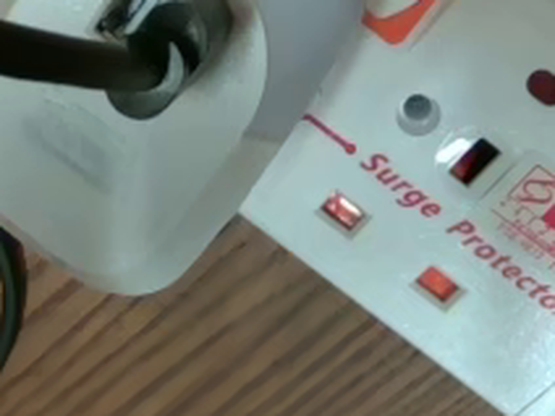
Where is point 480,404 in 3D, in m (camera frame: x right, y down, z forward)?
(0.045, 0.044, 0.200)

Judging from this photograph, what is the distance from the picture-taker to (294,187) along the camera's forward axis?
0.15 meters

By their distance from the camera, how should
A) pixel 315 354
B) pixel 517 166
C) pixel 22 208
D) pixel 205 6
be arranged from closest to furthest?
pixel 205 6, pixel 22 208, pixel 517 166, pixel 315 354

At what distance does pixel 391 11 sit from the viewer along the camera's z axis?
0.463 ft

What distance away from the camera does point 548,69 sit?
144 millimetres

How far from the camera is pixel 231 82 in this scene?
0.369ft

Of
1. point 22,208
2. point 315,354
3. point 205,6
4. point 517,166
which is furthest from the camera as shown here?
point 315,354

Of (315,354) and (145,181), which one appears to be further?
(315,354)

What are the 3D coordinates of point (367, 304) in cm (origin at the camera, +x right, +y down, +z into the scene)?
(1.6, 1.8, 16.3)

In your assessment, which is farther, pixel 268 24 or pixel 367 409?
pixel 367 409

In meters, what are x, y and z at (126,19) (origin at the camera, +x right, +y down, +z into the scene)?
(-0.020, -0.025, 0.112)

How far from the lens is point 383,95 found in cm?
14.6

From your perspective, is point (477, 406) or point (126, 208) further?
point (477, 406)

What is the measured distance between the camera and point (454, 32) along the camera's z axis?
0.468 feet

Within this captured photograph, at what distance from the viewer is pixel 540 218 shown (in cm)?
15.2

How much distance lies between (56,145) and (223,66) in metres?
0.03

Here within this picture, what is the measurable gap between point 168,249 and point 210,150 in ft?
0.06

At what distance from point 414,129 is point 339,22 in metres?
0.04

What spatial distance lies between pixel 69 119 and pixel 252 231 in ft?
0.25

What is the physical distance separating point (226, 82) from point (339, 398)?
0.365 feet

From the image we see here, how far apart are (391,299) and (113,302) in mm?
70

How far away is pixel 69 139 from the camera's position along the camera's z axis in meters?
0.12

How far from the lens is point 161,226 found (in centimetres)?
12.4
